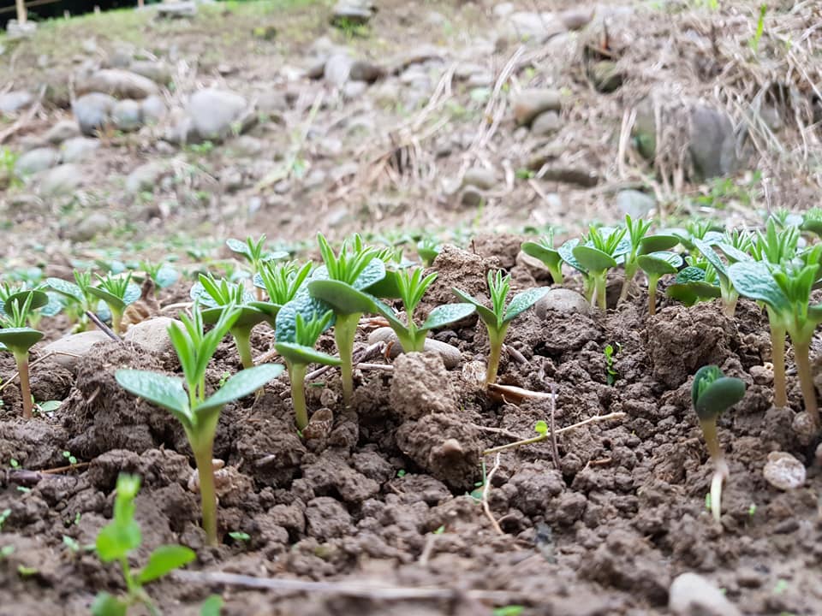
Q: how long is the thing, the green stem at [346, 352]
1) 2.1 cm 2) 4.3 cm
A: 2
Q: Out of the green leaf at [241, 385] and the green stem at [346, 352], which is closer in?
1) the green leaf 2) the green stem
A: 1
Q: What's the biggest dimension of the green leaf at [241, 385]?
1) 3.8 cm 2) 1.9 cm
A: 1
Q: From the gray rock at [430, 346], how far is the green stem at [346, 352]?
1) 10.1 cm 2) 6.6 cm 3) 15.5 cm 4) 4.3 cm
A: 2
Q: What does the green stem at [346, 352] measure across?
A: 0.7 cm
